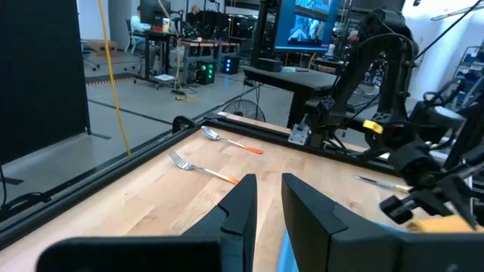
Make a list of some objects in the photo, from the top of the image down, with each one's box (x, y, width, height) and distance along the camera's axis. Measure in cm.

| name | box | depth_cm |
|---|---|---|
| large monitor | [275, 0, 65, 52] | 139.1 |
| black desk | [135, 30, 40, 54] | 471.6 |
| computer tower with green lights | [197, 61, 19, 24] | 539.6 |
| black desk | [241, 66, 95, 62] | 121.7 |
| spoon with orange handle | [201, 126, 62, 28] | 77.3 |
| fork with orange handle | [169, 153, 71, 32] | 59.9 |

